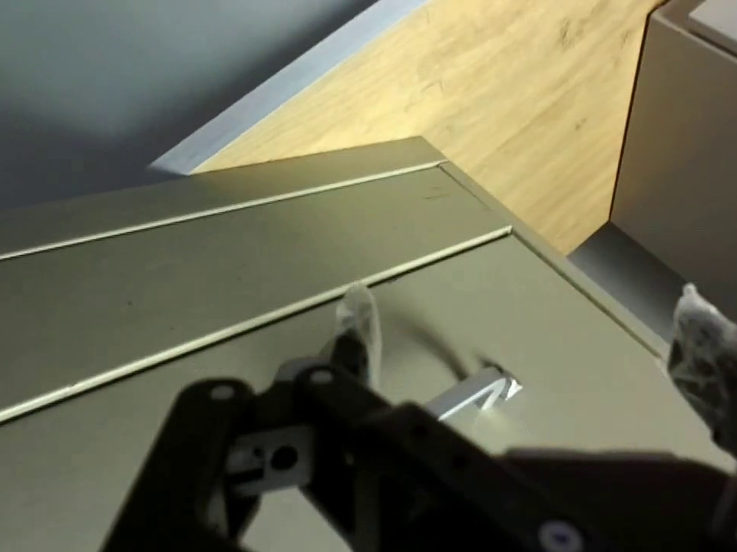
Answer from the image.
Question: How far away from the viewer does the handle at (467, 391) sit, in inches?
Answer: 9.9 inches

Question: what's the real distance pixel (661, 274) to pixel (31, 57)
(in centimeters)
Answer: 90.6 centimeters

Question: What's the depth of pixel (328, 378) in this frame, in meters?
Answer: 0.116 meters

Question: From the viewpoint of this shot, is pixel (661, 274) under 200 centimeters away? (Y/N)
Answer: Y

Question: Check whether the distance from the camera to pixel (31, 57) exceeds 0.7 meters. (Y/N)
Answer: N

